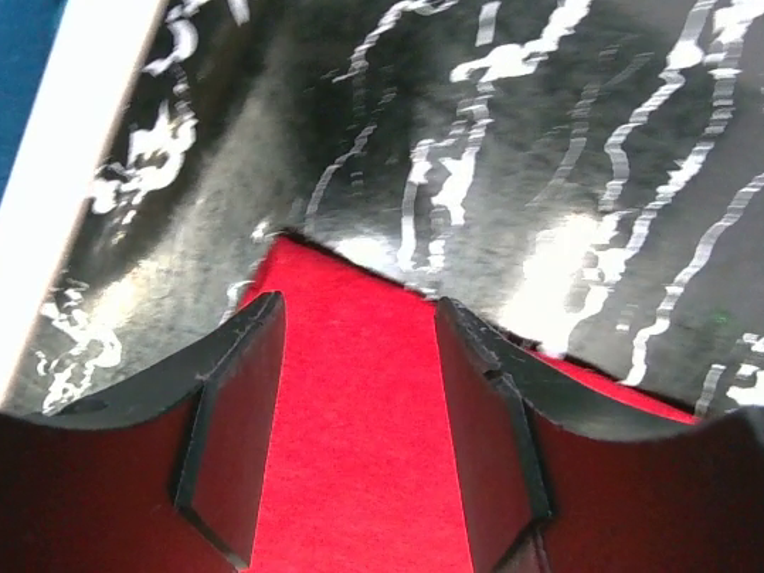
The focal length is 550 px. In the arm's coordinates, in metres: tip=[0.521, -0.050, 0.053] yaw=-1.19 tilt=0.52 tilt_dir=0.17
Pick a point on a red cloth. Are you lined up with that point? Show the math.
Red cloth: at (360, 495)
Spot straight below the gripper: (349, 257)
Gap right in the image ≈ 0.005 m
Gap up in the image ≈ -0.106 m
Image right, in the arm's axes = (cos(yaw), sin(yaw)) = (cos(-1.19), sin(-1.19)) = (0.372, -0.928)
Image up, in the arm's axes = (-sin(yaw), cos(yaw)) = (0.928, 0.372)
Move = gap right × image right + gap up × image up = 0.005 × (0.372, -0.928) + (-0.106) × (0.928, 0.372) = (-0.097, -0.044) m
New position = tip + move = (0.521, -0.050) + (-0.097, -0.044) = (0.424, -0.094) m
Distance to move = √((-0.097)² + (-0.044)²) = 0.107 m
Lined up (within 0.02 m)? 0.107 ≥ 0.02, so no
